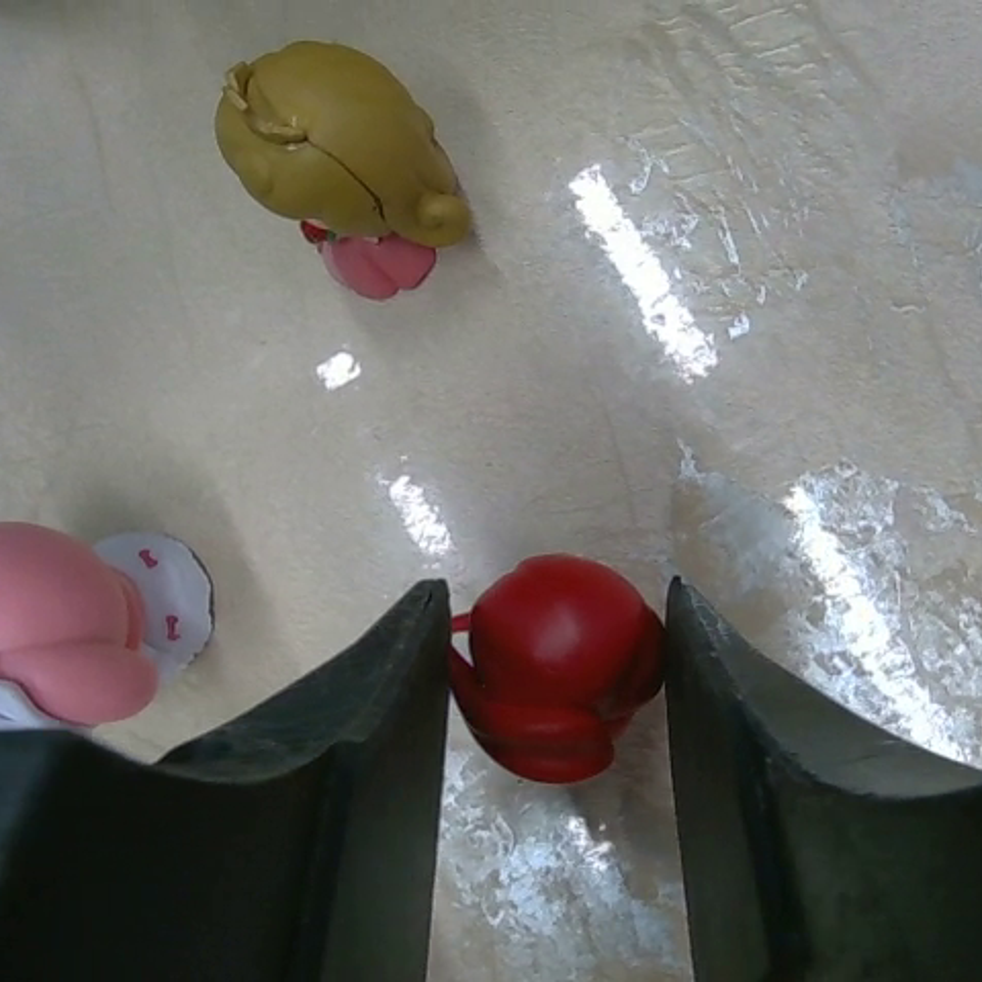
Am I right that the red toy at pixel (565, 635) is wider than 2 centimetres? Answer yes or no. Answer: yes
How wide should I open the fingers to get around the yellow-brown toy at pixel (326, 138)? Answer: approximately 4.2 centimetres
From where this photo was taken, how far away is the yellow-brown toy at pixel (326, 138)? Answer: approximately 13.9 centimetres
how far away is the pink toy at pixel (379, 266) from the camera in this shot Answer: approximately 17.9 centimetres
